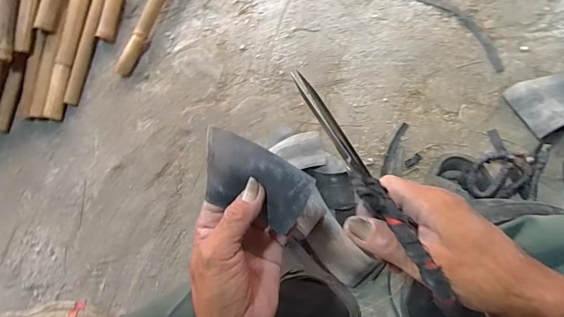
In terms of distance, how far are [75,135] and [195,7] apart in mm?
351

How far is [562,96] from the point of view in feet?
2.216

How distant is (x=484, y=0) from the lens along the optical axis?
719 millimetres

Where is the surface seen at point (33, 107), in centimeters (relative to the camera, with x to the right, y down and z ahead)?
(-49.5, -10.1, 76.4)

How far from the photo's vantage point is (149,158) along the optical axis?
2.442 ft

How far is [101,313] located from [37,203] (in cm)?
26.7

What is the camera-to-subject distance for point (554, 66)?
0.686 meters

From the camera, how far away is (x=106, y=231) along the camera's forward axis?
0.748 metres

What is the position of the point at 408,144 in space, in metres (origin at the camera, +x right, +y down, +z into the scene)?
(0.220, -0.025, 0.693)

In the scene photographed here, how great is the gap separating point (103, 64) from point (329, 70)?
1.473ft

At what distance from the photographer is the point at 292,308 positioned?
1.719ft

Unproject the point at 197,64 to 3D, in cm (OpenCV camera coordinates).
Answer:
(-16.2, -18.0, 74.8)

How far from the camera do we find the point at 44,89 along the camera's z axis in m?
0.763

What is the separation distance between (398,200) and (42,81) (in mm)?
749

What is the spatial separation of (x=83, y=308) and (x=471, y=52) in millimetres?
819

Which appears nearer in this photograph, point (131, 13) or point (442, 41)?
point (442, 41)

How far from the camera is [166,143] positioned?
0.744 metres

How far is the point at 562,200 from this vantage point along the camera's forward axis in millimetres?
664

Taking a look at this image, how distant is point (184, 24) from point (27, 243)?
1.777 ft
